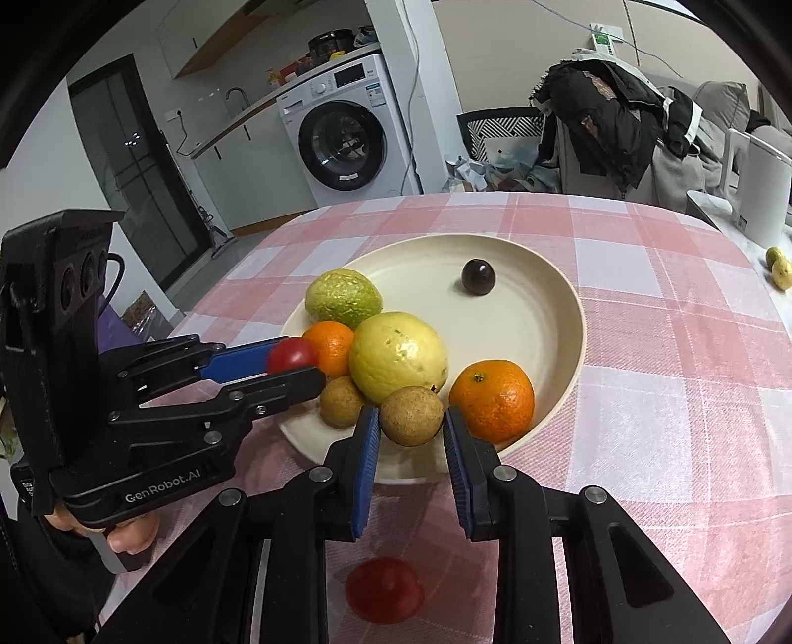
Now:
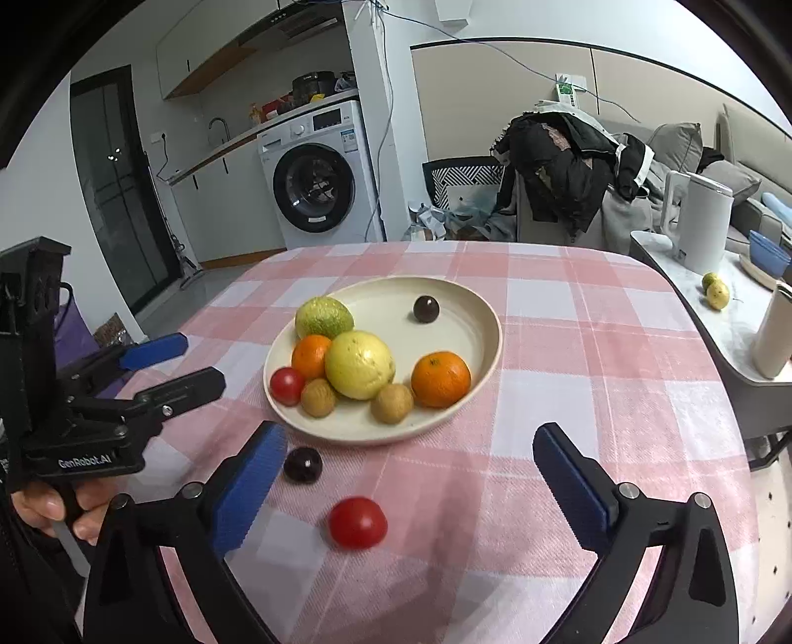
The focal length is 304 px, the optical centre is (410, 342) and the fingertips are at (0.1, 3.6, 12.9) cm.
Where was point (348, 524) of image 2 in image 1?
[371, 596]
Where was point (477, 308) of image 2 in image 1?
[544, 277]
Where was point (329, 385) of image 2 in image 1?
[354, 387]
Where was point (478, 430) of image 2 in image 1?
[551, 455]
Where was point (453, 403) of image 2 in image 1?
[511, 437]
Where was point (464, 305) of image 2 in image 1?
[525, 272]
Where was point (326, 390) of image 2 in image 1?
[348, 394]
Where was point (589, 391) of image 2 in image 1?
[684, 399]
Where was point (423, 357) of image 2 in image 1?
[469, 369]
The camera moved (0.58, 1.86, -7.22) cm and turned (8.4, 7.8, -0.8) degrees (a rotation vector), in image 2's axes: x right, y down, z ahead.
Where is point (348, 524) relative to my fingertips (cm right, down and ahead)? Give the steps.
Same point in image 1: (371, 596)
Lens distortion: too large to triangulate
Depth ≈ 13.6 cm
Right of the camera ≈ -3.2 cm
Down from the camera ≈ 9.5 cm
From the fingertips = (right, down, depth) − fingertips = (-3.2, 9.5, 13.6) − (0.1, 3.6, 12.9) = (-3.3, 5.9, 0.7) cm
Would closing now pinch that exact spot? no
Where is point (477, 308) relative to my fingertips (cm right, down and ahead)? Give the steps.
Same point in image 1: (544, 277)
Lens distortion: too large to triangulate
Depth ≈ 30.0 cm
Right of the camera ≈ 6.8 cm
Down from the camera ≈ -3.4 cm
From the fingertips = (right, down, depth) − fingertips = (6.8, -3.4, 30.0) − (0.1, 3.6, 12.9) = (6.7, -7.0, 17.1) cm
Would closing now pinch that exact spot? no
